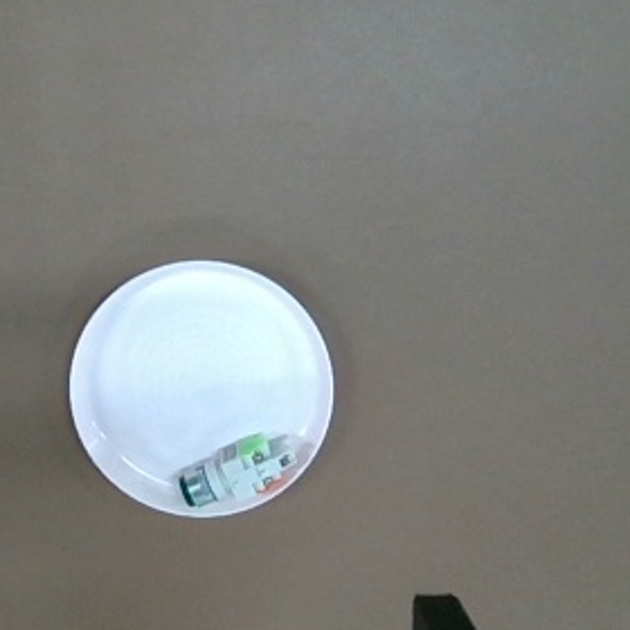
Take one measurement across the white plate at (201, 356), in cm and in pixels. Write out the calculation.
True size ≈ 18.4 cm
Opposite edges: (70, 389), (331, 389)
Size in the image = 331 - 70 = 261 px
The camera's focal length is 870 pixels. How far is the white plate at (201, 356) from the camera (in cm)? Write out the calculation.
Depth = focal length * true size / size in the image = 870 * 18.4 / 261 = 61.3 cm
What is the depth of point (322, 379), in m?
0.61
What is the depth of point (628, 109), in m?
0.59
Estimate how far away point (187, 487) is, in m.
0.61
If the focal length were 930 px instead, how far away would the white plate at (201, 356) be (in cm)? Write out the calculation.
Depth = focal length * true size / size in the image = 930 * 18.4 / 261 = 65.6 cm
